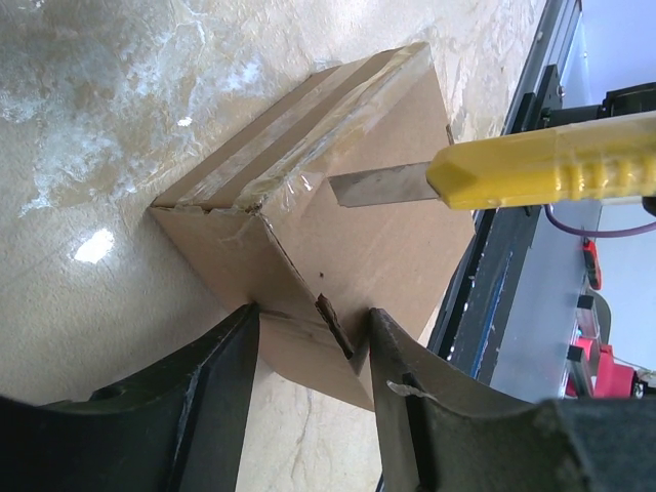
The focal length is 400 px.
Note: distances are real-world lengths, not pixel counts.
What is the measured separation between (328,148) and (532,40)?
1.552ft

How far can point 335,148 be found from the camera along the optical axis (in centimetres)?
12.3

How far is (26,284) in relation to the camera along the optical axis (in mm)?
115

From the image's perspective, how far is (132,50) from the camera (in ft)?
0.431

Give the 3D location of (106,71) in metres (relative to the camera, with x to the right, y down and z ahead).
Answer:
(-0.073, -0.057, 0.126)

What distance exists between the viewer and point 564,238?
0.660 m

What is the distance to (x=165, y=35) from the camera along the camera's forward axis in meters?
0.139

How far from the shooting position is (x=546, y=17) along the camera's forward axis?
505 mm

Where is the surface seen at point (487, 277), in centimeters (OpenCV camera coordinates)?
(15.5, 2.8, 40.3)

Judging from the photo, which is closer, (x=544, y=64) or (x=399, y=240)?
(x=399, y=240)

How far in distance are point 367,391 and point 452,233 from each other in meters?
0.087

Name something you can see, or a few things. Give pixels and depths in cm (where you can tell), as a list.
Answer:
- clear tape (290, 163)
- yellow knife (555, 164): 7.9 cm

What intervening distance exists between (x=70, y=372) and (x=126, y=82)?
0.314 ft

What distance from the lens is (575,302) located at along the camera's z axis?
797mm

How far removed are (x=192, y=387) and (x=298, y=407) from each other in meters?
0.143

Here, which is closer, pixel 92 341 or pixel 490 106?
pixel 92 341

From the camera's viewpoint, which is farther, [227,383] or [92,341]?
[92,341]

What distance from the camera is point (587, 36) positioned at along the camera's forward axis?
2.108 ft
